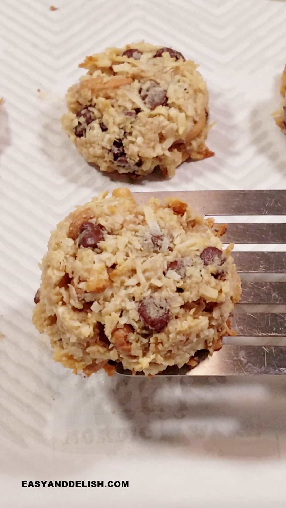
The coconut flake at (151, 221) appears at a camera distance of 22.5 cm.
The z-distance from the camera to the chocolate chip at (155, 313) is 21.3 cm.
The depth at the chopped nut at (106, 85) is 26.7 cm.
Between the baked cookie at (135, 286) and the surface at (227, 381), the one lying at greater depth is the surface at (227, 381).
